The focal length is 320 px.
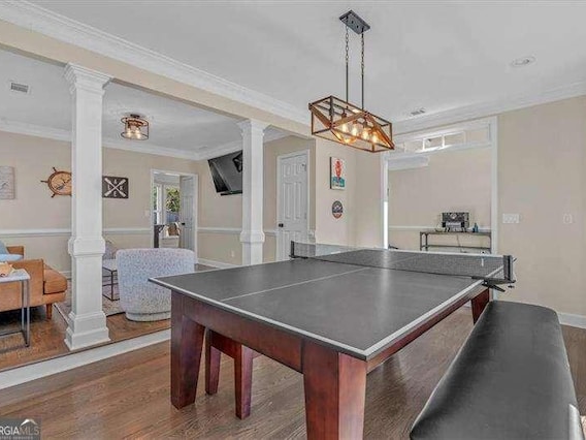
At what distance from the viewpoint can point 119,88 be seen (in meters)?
3.73

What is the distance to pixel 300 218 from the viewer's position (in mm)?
5085

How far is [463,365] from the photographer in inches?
50.2

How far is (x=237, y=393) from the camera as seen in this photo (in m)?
1.85

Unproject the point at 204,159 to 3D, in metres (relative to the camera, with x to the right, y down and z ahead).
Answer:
(-1.96, -1.35, 7.21)

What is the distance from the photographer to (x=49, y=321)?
3.36 m

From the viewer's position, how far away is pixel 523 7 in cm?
215

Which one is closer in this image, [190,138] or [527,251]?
[527,251]

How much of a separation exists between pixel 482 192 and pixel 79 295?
6.34m

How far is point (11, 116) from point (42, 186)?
1156mm

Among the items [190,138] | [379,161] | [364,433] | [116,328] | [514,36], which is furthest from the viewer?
[190,138]

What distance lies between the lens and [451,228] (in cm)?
577

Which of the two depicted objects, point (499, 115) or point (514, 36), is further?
point (499, 115)

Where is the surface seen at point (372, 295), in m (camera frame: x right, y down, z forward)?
(0.38, 0.36, 1.50)

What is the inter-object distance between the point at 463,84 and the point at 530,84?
699mm

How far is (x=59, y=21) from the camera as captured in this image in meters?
2.48

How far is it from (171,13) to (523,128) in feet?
12.7

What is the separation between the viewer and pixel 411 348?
278 centimetres

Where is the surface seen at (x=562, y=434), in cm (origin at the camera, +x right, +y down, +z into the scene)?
(75, 59, 85)

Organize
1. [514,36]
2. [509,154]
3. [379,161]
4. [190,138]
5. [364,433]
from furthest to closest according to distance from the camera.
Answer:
[190,138], [379,161], [509,154], [514,36], [364,433]

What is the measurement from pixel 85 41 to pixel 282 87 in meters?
1.83

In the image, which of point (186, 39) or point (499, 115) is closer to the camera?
point (186, 39)

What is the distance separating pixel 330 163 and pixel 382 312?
400cm
